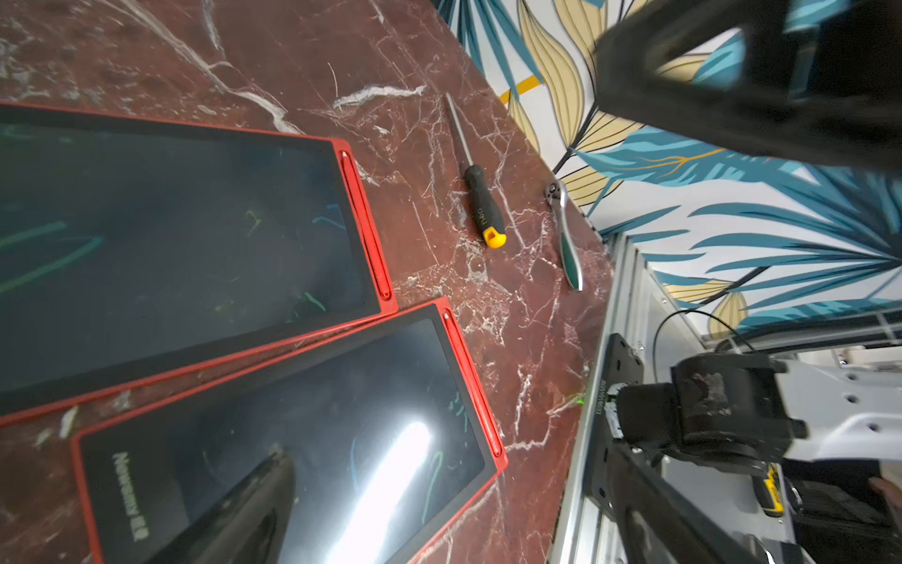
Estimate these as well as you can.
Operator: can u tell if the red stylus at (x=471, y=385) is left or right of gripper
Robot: right
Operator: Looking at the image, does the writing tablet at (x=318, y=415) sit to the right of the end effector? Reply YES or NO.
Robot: NO
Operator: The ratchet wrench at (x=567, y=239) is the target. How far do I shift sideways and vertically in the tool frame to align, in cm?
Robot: right by 15.3 cm / down by 5.4 cm
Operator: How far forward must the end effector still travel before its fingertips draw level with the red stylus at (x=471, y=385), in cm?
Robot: 14.0 cm
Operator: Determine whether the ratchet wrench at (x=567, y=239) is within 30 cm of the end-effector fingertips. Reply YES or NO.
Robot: NO
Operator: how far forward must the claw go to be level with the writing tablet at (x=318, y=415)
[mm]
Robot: 77 mm
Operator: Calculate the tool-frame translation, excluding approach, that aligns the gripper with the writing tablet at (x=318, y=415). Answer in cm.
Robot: left by 8.1 cm / down by 7.0 cm
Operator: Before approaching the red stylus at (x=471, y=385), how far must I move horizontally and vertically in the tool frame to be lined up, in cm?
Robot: right by 1.8 cm / down by 10.8 cm
